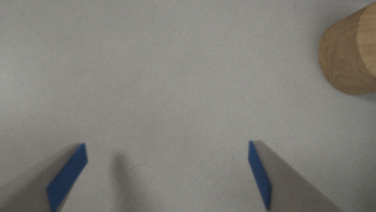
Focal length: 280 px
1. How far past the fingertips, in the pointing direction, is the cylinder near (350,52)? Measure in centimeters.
4.3
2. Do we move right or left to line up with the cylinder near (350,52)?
right
